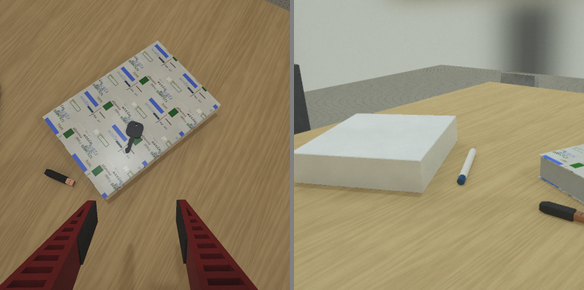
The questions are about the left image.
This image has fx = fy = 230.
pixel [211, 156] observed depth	36.7 cm
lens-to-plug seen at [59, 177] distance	34.4 cm
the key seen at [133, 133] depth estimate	34.1 cm
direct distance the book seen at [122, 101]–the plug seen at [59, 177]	14.9 cm
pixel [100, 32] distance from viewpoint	43.1 cm
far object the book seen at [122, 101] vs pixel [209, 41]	pixel [209, 41]
